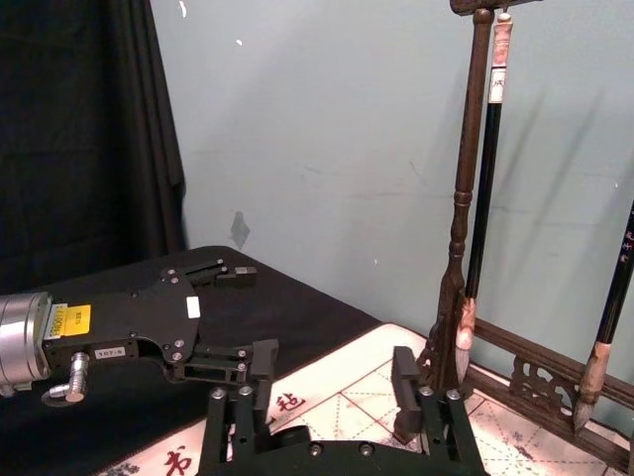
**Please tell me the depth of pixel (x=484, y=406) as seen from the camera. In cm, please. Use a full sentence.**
Pixel (x=484, y=406) is at a depth of 35.7 centimeters.

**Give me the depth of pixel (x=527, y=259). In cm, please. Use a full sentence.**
Pixel (x=527, y=259) appears at a camera distance of 36.0 centimeters.

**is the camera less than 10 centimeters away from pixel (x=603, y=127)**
no

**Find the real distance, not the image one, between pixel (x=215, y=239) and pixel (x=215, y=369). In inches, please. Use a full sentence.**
The segment joining pixel (x=215, y=239) and pixel (x=215, y=369) has a length of 22.7 inches.

